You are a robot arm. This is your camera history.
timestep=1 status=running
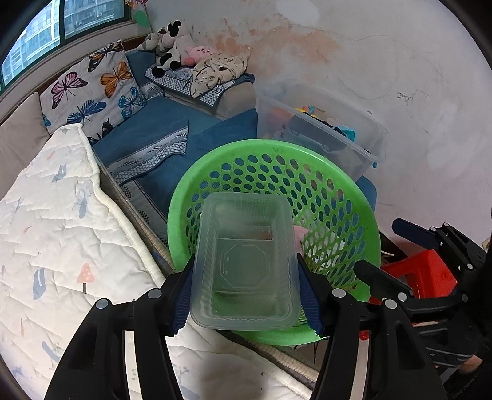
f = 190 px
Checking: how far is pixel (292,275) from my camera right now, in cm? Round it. 11 centimetres.
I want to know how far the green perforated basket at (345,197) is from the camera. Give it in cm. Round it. 27 centimetres.
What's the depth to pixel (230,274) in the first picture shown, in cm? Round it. 12 centimetres.
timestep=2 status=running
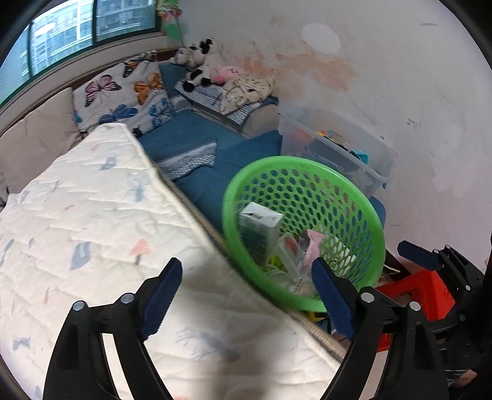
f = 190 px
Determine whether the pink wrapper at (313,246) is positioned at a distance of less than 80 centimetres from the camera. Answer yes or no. Yes.
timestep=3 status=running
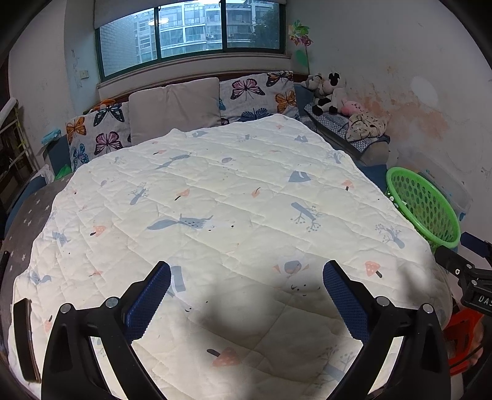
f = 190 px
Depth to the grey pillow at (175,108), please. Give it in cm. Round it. 95 centimetres.
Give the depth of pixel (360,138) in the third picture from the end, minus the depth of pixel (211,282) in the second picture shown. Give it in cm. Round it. 44 centimetres.
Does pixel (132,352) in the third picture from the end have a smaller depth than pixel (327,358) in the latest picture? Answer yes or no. Yes.
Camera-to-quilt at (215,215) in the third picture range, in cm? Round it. 28 centimetres.
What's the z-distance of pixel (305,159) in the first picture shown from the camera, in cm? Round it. 28 centimetres.
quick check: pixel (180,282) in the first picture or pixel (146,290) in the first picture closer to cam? Pixel (180,282) in the first picture.
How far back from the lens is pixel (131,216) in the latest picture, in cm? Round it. 29 centimetres.
